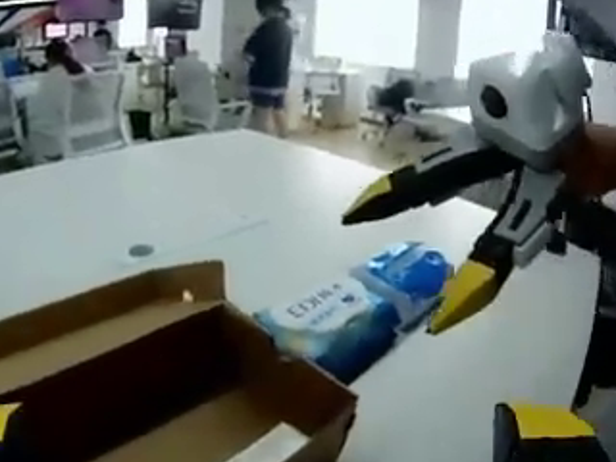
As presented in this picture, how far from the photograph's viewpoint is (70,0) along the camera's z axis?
2440mm

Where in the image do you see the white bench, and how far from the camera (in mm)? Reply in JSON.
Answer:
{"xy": [258, 193], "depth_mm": 835}

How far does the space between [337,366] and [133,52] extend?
5.844 m

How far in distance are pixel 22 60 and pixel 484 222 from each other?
564.5 centimetres

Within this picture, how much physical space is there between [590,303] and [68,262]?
84.3cm

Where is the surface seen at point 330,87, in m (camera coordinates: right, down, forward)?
(0.287, -1.677, 4.595)

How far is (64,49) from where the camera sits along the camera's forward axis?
2.089m

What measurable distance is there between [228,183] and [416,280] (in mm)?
513

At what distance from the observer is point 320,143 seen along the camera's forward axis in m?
4.259

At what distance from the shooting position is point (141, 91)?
451.0 cm

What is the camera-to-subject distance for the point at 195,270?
0.394m

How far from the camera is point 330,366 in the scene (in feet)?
1.222

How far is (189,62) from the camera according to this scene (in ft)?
10.519

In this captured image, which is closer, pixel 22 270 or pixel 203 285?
pixel 203 285

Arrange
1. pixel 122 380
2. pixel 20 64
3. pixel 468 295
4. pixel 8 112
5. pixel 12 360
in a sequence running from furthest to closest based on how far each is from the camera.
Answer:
pixel 20 64 > pixel 8 112 > pixel 12 360 > pixel 122 380 > pixel 468 295

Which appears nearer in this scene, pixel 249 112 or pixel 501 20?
pixel 249 112

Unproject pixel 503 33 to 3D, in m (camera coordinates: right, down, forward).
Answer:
(2.348, -2.269, 3.980)

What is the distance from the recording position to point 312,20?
5.373m
